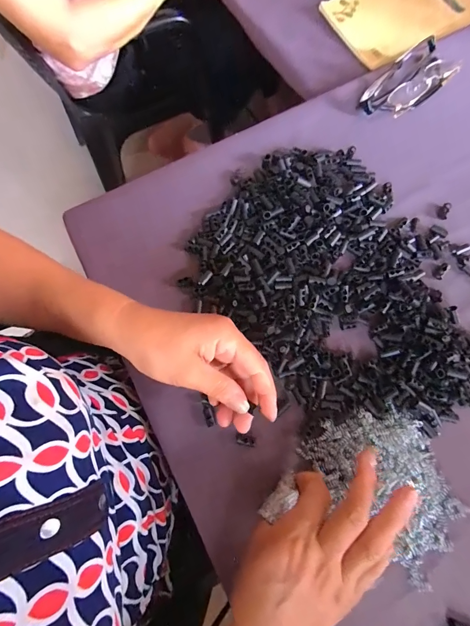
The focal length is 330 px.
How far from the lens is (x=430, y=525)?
0.30 metres

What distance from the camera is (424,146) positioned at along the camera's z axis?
1.319ft

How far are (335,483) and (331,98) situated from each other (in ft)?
1.48

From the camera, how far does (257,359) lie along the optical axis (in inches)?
10.00

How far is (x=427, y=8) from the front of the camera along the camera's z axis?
0.49 metres

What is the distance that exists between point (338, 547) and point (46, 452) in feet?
0.68

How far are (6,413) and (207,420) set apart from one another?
0.17 m

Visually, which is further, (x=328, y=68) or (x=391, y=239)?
(x=328, y=68)

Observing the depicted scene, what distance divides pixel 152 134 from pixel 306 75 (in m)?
0.46

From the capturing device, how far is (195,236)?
368mm

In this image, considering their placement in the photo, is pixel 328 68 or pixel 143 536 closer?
pixel 143 536

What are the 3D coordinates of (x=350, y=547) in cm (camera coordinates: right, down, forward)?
(8.2, 16.7, 23.5)

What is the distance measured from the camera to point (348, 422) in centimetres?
31.4

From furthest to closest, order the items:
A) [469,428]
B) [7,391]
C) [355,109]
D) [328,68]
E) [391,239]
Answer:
[328,68]
[355,109]
[391,239]
[469,428]
[7,391]

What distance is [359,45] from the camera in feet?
1.54

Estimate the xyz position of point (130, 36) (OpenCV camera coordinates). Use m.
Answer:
(-0.162, -0.427, 0.498)

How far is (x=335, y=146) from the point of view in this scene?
41.4cm

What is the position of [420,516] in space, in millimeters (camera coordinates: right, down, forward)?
(162, 178, 290)

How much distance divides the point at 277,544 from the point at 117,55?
0.78 metres

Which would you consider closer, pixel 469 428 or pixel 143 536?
pixel 143 536

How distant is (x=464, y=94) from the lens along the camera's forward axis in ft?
1.41

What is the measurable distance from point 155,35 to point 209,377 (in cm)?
64.3

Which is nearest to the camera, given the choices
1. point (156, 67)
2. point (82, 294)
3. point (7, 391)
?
point (7, 391)
